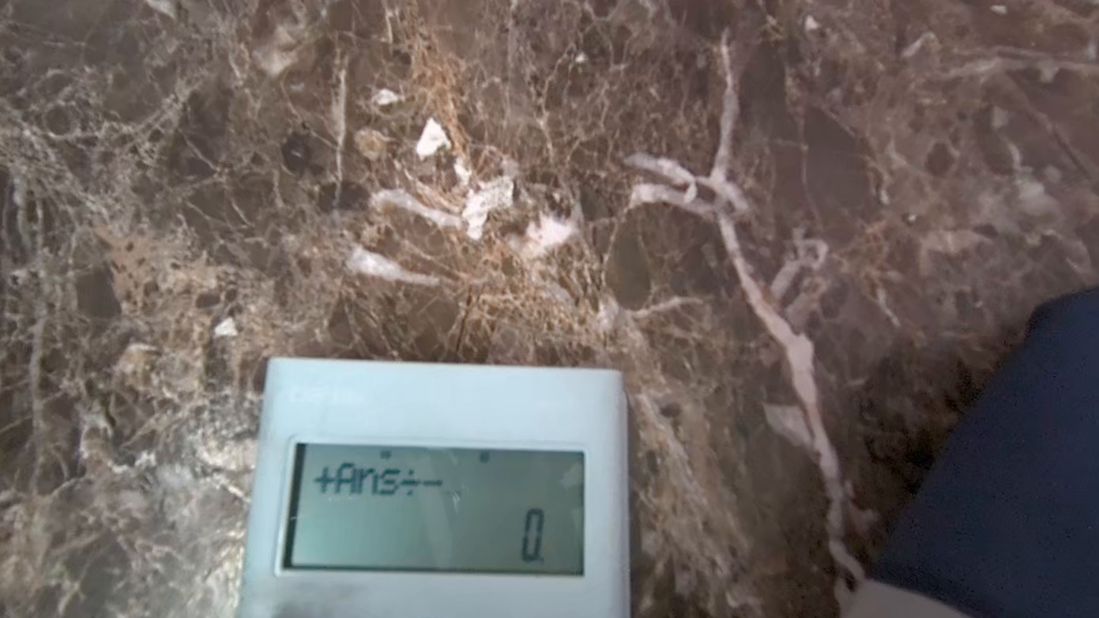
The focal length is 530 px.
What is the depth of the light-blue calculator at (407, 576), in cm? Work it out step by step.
True size ≈ 7.5 cm
Edge pixels: (242, 576), (629, 576)
Apparent size = 629 - 242 = 387 px
Depth = focal length * true size / apparent size = 530 * 7.5 / 387 = 10.3 cm
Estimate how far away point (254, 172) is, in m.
0.138
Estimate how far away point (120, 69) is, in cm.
14.2
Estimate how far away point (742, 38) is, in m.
0.155
